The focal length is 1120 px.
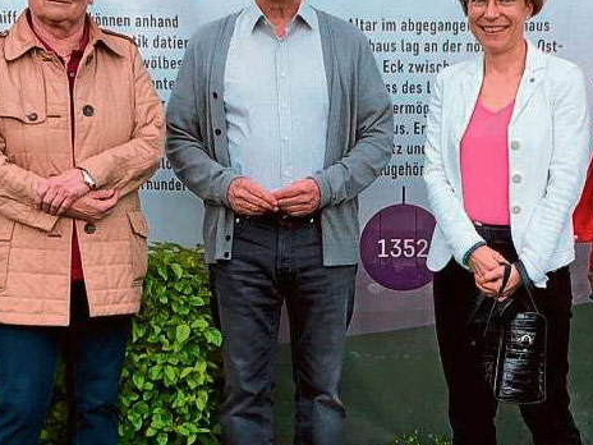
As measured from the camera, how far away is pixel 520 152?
3280 millimetres

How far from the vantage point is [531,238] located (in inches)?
129

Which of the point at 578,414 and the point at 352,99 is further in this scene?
the point at 578,414

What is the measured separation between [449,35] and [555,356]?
4.39 feet

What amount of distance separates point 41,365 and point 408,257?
1.48 m

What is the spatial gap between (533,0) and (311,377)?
56.0 inches

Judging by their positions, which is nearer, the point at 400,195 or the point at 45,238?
the point at 45,238

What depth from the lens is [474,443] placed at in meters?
3.58

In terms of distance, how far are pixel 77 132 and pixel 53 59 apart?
23cm

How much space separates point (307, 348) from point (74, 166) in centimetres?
95

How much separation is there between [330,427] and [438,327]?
546mm

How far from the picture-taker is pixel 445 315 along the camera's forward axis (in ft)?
11.3

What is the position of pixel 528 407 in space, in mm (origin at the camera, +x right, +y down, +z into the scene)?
(713, 567, 3419)

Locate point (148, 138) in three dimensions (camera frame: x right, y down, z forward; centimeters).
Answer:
(-46, -26, 354)

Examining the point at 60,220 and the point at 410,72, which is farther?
the point at 410,72

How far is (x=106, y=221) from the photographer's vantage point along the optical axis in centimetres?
349

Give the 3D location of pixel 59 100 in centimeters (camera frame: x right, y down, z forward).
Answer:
(-71, -37, 345)

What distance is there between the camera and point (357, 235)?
12.0 ft

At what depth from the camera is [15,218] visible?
341 cm

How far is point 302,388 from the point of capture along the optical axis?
380cm

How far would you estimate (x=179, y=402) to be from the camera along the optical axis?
3.78 m
